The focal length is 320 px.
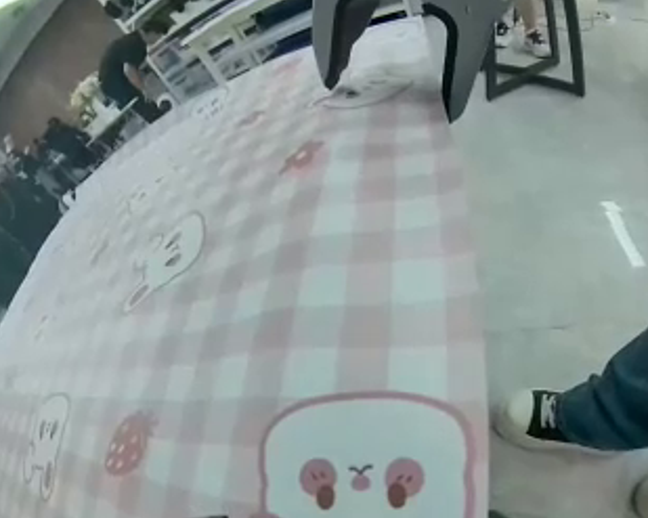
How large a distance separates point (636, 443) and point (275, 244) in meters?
0.598

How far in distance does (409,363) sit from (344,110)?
0.222m

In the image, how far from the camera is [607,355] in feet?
1.867

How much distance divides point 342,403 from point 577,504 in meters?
0.722

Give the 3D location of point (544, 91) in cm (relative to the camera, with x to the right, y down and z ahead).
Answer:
(103.2, -90.0, 136.8)

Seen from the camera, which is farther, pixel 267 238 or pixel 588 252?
pixel 588 252

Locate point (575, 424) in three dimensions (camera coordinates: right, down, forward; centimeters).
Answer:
(46.8, 27.5, 42.2)

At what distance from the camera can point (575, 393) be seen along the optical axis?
17.62 inches

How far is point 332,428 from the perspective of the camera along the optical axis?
101 mm

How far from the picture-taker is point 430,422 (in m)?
0.079

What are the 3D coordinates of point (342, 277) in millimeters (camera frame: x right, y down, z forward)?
(8, 8, 138)

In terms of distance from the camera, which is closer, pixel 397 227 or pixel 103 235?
pixel 397 227

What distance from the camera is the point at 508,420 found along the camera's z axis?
0.542m

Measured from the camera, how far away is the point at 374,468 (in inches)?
3.14

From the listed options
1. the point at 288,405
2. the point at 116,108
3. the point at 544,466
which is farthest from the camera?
the point at 116,108

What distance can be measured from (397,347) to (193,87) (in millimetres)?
4318

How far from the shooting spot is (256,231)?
0.192 meters

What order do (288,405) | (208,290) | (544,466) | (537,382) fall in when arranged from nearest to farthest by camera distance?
(288,405) → (208,290) → (544,466) → (537,382)

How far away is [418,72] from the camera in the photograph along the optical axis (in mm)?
260

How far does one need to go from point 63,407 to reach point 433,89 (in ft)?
1.188

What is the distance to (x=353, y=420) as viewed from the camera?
0.095 m

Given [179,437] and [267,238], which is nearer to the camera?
[179,437]

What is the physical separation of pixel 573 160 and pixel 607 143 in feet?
0.680
